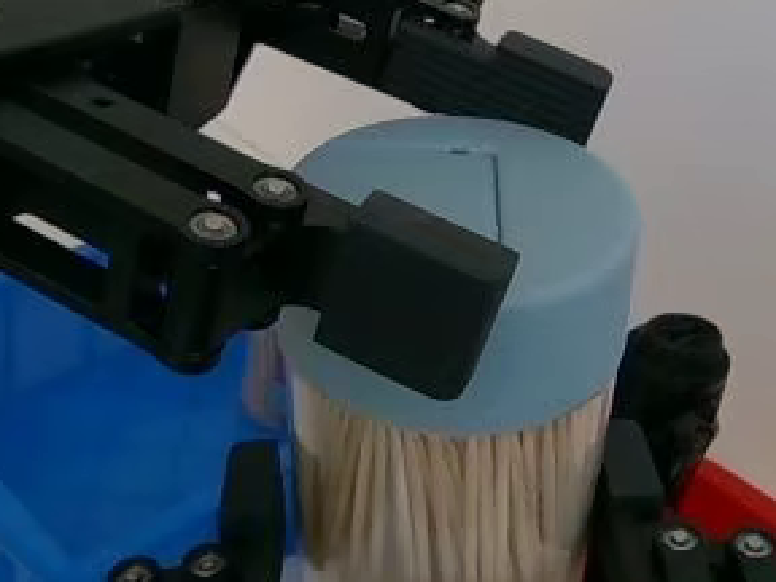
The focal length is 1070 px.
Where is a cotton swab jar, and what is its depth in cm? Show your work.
Pixel: (443, 505)
Opposite edges: (291, 389), (601, 431)
Apparent size = sqrt((601 - 291)^2 + (431 - 389)^2) = 313 px
Actual size: about 4.1 cm
Depth = focal length * actual size / apparent size = 1070 * 4.1 / 313 = 14.0 cm
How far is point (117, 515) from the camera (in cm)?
47.0
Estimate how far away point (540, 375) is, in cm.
12.4
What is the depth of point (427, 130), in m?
0.143
